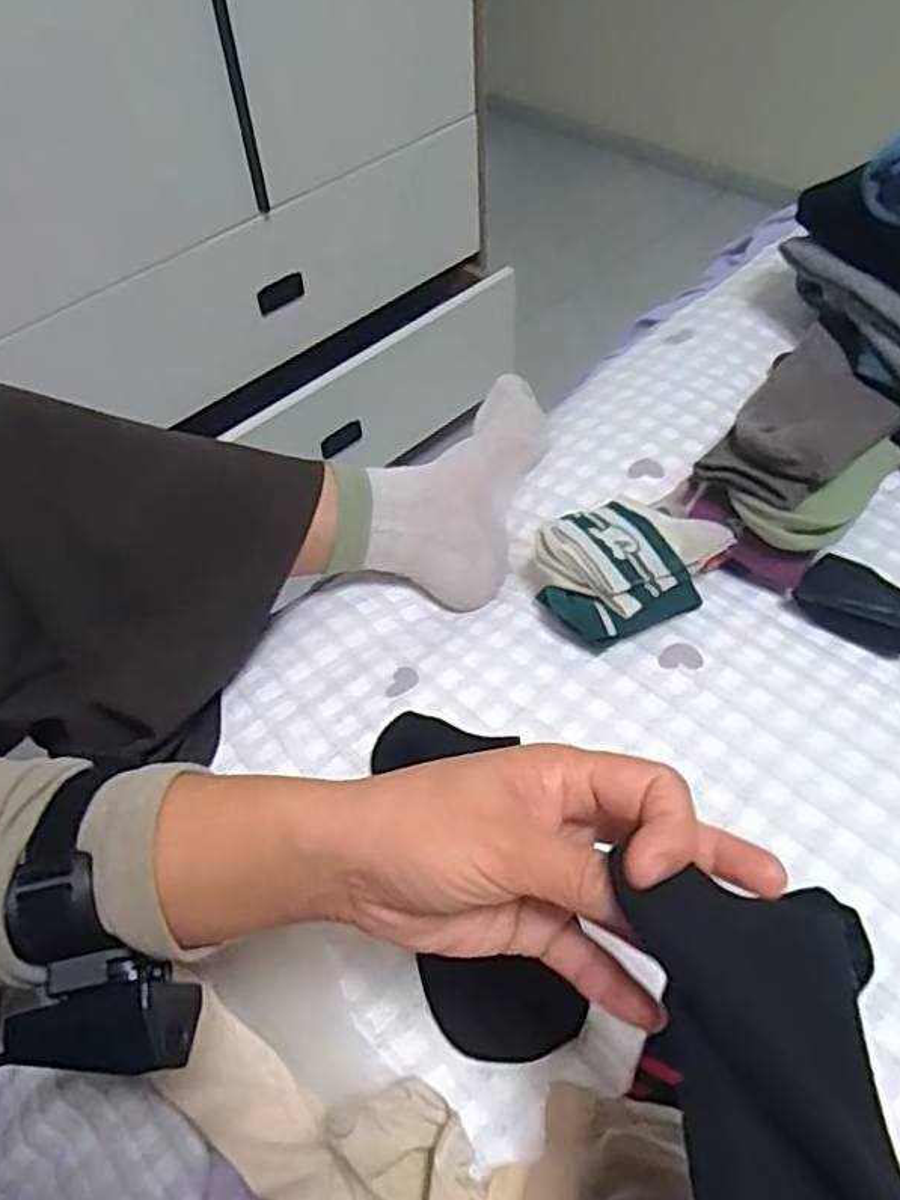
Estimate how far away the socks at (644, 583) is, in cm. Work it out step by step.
Opposite edges: (533, 544), (734, 544)
Actual size ≈ 13.3 cm
Apparent size = 734 - 533 = 201 px
Focal length ≈ 840 px
Depth = focal length × actual size / apparent size = 840 × 13.3 / 201 = 55.6 cm
